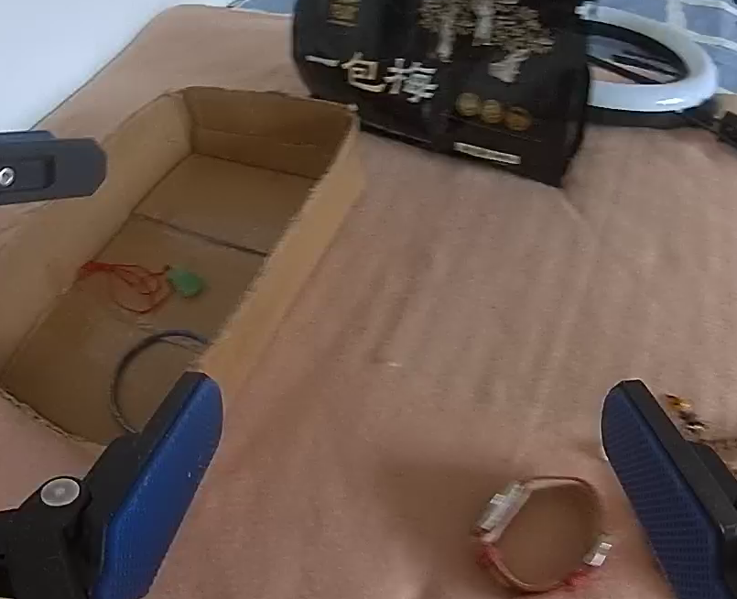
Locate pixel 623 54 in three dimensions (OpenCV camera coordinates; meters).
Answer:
(0.274, -0.258, 0.519)

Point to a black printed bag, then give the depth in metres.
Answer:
(449, 66), 0.372 metres

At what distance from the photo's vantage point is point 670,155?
1.298 feet

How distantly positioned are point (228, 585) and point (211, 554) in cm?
1.8

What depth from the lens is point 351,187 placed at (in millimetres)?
365

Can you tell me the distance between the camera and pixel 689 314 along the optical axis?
30.1cm

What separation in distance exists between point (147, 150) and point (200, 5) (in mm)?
336

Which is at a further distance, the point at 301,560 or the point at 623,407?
the point at 301,560

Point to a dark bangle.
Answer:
[142, 368]

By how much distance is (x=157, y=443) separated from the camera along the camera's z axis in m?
0.092

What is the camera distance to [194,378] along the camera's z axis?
0.369 feet

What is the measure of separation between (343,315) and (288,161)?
0.139 meters

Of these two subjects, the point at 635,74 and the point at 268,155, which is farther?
the point at 635,74

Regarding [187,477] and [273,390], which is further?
[273,390]

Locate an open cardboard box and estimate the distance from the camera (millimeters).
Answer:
(311, 222), 310 millimeters

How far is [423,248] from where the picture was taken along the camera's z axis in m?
0.355

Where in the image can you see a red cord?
[185, 281]

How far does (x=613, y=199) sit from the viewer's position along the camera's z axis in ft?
1.215

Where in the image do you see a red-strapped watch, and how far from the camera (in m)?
(540, 538), 0.234 m

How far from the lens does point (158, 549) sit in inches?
3.37

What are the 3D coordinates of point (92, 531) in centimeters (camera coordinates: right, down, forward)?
(-4.1, 3.6, 7.2)

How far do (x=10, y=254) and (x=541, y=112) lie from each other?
14.12 inches
